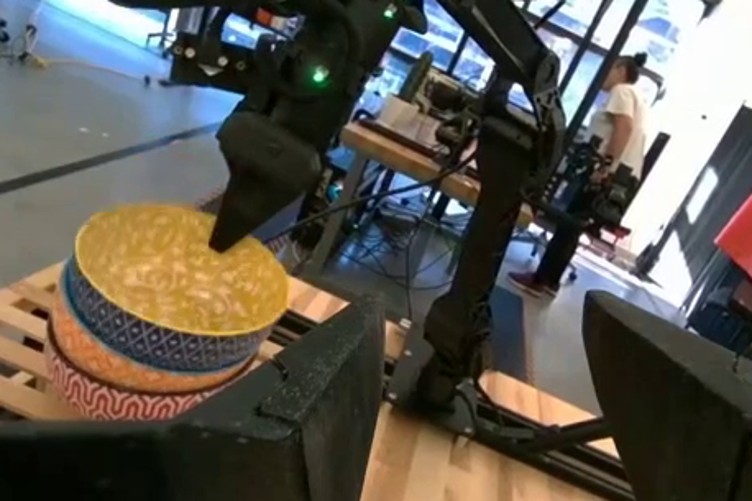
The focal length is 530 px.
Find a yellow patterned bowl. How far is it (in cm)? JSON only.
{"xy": [178, 303], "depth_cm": 34.3}
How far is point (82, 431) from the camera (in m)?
0.035
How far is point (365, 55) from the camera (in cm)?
35.2
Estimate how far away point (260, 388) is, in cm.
6.6
